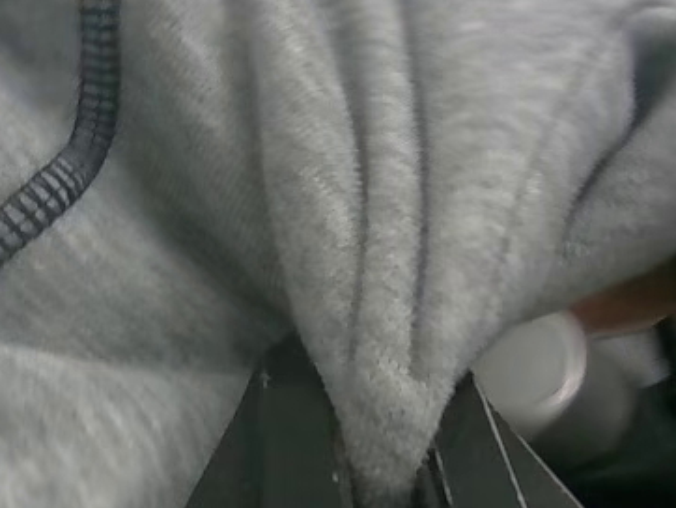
**Question:** How far from pixel (47, 486) is pixel (111, 165)? Answer in millimeters. Just the number.
**Answer:** 45

**Question:** Is pixel (342, 4) or pixel (86, 439) the nearer one?
**Answer:** pixel (86, 439)

**Question:** I'd like the distance from the camera to pixel (47, 486). Answer in millimeters. Just the number.
**Answer:** 62

**Question:** Estimate, in the real 3D scene, the distance from pixel (557, 490) to pixel (342, 4). Answer in millimeters. Just the number.
**Answer:** 61

**Question:** ok so pixel (557, 490) and pixel (637, 19), which one is further away from the camera in this shot
**Answer:** pixel (637, 19)

**Question:** In this picture, how far from the camera is pixel (56, 458)? Answer in millimeters. Just the number.
**Answer:** 65

